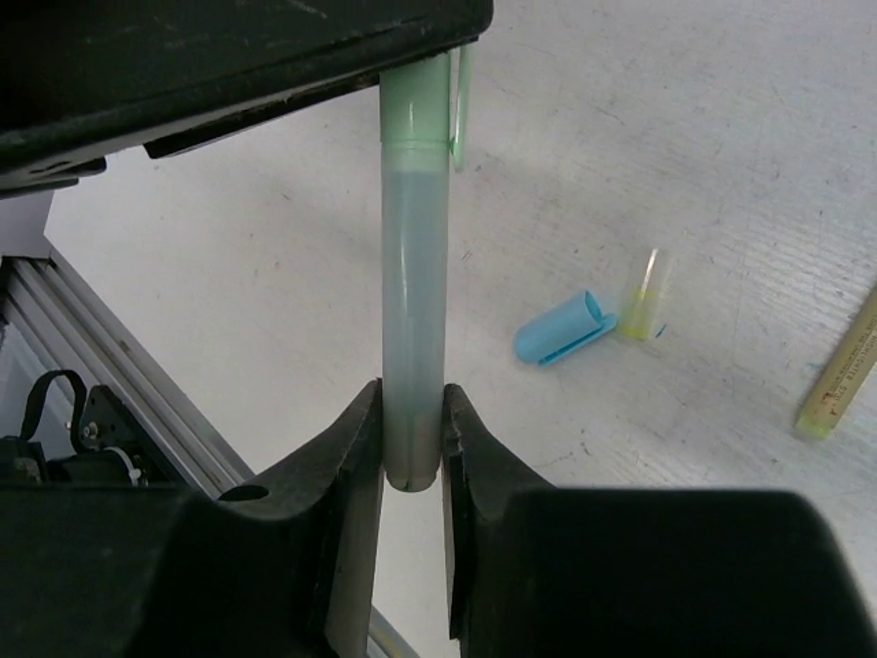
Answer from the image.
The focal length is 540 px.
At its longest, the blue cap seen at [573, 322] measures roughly 0.041 m.
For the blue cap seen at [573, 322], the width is 0.021 m.
